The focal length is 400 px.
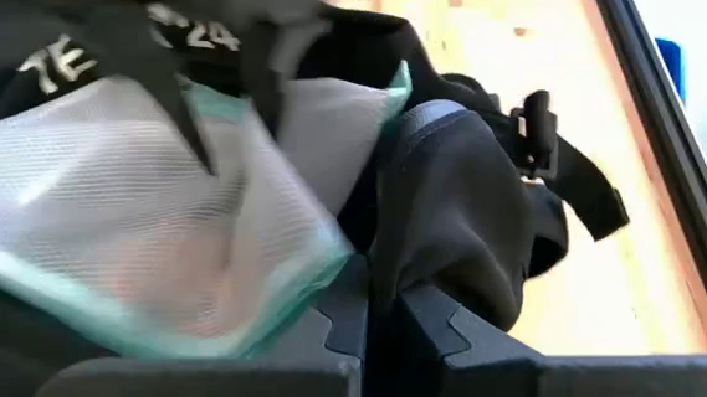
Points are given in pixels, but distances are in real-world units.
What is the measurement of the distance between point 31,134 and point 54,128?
0.01 metres

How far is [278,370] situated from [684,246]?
390 millimetres

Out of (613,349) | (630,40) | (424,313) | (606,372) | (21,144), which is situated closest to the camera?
(606,372)

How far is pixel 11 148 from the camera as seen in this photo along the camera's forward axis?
198 mm

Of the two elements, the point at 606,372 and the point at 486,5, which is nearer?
the point at 606,372

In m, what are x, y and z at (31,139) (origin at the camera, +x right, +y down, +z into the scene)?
(-0.168, -0.031, 0.201)

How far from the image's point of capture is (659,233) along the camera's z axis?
12.78 inches

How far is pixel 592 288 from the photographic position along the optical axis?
304 mm

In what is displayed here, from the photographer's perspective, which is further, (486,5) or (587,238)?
(486,5)

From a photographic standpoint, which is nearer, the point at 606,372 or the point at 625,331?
the point at 606,372

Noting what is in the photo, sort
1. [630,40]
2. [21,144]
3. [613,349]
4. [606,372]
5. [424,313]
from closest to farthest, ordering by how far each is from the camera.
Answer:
[606,372] → [424,313] → [21,144] → [613,349] → [630,40]

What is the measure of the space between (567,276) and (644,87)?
209mm

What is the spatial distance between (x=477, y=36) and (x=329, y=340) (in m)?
0.43

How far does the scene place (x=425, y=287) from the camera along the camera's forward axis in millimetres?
84

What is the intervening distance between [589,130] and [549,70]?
2.97 inches

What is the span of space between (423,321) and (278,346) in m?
0.03

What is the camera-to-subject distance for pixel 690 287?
1.002ft

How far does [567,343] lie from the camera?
28.6 cm

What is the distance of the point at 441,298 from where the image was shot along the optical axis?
78mm

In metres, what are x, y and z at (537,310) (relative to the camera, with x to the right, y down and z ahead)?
(0.133, 0.082, 0.296)

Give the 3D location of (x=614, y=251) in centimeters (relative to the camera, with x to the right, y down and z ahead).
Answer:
(20.2, 4.1, 31.7)

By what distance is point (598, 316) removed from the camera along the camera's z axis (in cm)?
29.5

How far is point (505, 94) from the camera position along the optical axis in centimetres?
38.7
